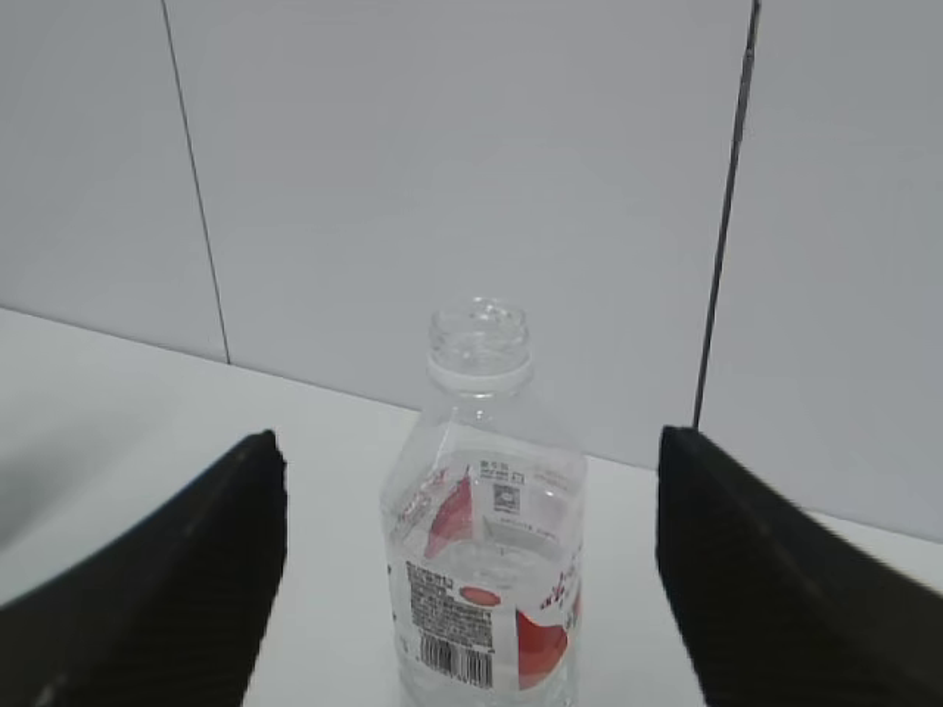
- Which direction along the image's vertical axis must the gripper shift to point at the bottle located at (482, 489)?
- down
- In the left-right direction, how far is the bottle located at (482, 489) from the fingers?
- right 0.006 meters
- Along the gripper's axis, how far is the bottle located at (482, 489) ahead of the jaws?
- 0.082 meters
